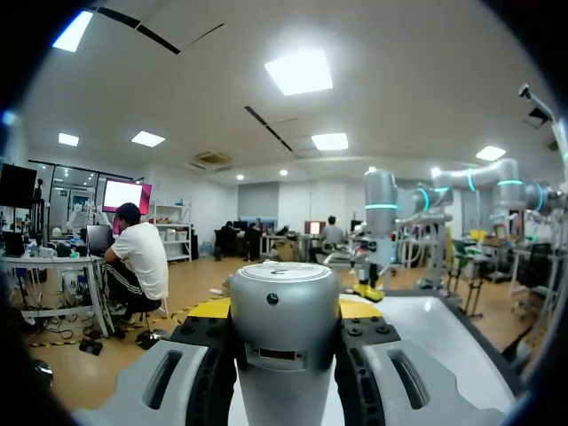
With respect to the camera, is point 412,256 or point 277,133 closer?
point 277,133

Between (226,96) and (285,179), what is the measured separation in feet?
11.68

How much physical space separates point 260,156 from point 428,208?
12.942 ft

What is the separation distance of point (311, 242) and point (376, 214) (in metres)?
4.55

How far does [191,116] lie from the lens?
2.25 meters

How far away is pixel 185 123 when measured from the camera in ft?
7.92

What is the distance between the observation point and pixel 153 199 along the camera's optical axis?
147.55 inches

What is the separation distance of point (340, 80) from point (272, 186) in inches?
161.99

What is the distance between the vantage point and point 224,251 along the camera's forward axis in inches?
215.94

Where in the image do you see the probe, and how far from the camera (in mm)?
(284, 328), 66 mm

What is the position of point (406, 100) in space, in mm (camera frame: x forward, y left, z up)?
(1687, -1494, 1517)

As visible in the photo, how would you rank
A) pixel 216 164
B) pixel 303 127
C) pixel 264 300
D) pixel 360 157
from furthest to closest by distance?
1. pixel 216 164
2. pixel 360 157
3. pixel 303 127
4. pixel 264 300

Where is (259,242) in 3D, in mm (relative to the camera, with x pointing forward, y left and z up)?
(5351, 836, -664)

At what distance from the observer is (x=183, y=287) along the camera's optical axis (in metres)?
2.55

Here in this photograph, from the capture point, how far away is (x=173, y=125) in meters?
2.39

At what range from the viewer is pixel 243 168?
4641mm

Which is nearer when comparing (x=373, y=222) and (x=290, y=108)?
(x=373, y=222)

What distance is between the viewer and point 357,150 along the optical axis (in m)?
3.51
